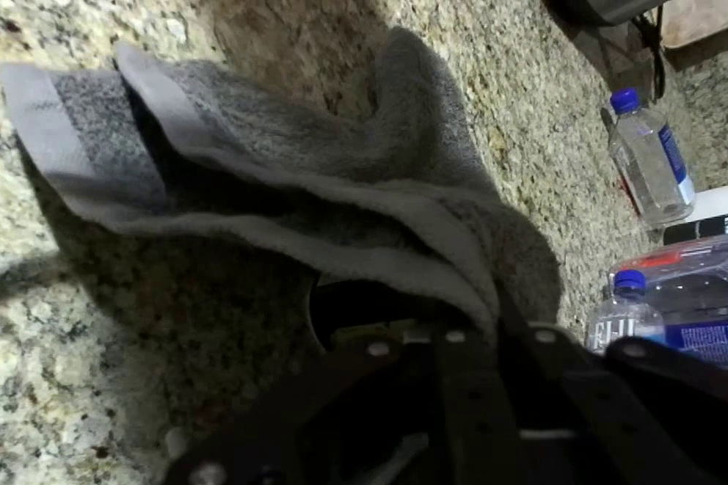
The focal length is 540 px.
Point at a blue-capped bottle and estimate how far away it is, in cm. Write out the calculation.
Pixel: (643, 147)
Opposite edges: (616, 91), (678, 219)
Size in the image = sqrt((678 - 616)^2 + (219 - 91)^2) = 142 px
True size ≈ 18.1 cm
Depth = focal length * true size / size in the image = 540 * 18.1 / 142 = 68.8 cm
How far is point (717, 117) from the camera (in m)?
0.96
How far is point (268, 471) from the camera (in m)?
0.09
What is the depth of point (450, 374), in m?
0.11
